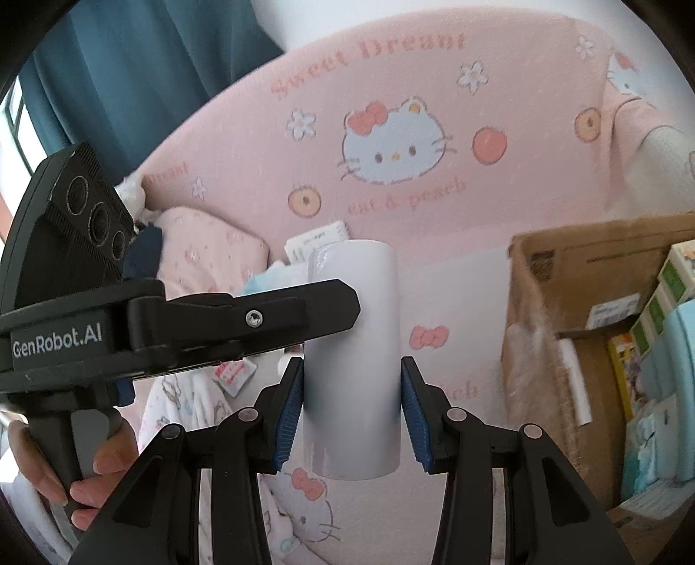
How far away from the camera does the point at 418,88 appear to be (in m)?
0.330

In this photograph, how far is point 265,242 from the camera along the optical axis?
57.6 centimetres

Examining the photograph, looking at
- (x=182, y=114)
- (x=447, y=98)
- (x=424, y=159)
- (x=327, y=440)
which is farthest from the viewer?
(x=182, y=114)

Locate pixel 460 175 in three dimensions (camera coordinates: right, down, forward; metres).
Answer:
(0.194, -0.204, 0.405)

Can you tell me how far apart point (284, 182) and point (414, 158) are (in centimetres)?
24.8

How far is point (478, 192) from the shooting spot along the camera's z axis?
40.9 cm

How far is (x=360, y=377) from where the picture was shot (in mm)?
93

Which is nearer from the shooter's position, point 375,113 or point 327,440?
point 327,440

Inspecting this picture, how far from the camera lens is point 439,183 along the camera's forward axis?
0.423 metres

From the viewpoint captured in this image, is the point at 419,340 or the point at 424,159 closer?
the point at 419,340

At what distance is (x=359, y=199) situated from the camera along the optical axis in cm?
46.8

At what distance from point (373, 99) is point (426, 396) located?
448 millimetres

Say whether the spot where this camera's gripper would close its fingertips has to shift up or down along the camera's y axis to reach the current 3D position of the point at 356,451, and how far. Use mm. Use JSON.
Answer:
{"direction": "down", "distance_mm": 23}

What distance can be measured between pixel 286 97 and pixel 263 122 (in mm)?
67

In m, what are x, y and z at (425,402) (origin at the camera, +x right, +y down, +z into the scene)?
(0.025, 0.036, 0.081)

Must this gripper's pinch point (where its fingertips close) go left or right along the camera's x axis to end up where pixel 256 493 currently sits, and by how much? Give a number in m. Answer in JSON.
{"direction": "left", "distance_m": 0.024}

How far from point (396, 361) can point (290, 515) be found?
31.8 cm

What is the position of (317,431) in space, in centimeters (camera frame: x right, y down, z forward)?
(-1.3, 5.5, 9.6)

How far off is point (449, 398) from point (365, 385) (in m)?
0.250

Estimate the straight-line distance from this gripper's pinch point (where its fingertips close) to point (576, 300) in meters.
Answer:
0.218

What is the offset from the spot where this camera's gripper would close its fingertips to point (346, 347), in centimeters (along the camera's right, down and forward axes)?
(-0.2, -1.7, -3.3)

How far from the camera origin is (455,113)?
13.55 inches

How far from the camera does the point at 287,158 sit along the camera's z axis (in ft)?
1.469

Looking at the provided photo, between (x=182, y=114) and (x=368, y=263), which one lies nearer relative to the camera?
(x=368, y=263)

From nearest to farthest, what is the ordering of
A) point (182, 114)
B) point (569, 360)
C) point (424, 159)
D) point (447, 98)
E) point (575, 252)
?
1. point (575, 252)
2. point (569, 360)
3. point (447, 98)
4. point (424, 159)
5. point (182, 114)

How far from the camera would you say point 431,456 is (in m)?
0.061

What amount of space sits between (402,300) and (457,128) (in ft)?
1.013
